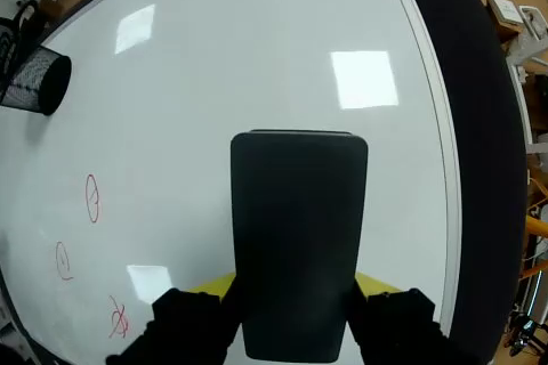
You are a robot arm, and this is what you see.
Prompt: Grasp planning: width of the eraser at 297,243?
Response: Best guess: 5.0 cm.

